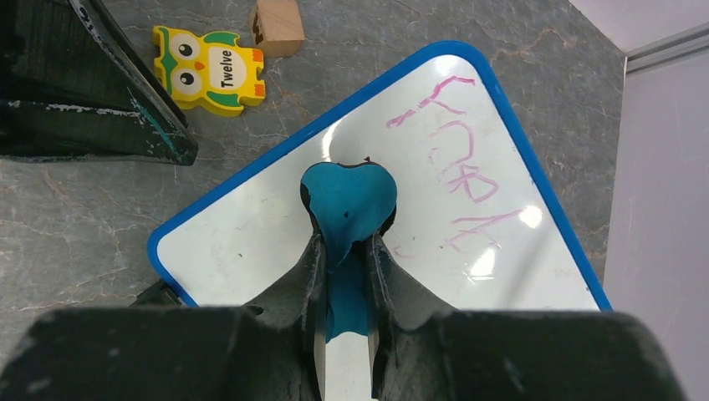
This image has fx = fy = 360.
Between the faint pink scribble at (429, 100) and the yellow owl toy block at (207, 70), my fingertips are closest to the faint pink scribble.
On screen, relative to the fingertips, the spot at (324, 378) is lower.
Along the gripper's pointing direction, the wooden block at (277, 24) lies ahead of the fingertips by 6.8 inches.
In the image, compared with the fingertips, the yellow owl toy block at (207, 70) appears higher.
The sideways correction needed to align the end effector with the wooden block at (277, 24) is 2.0 inches left.
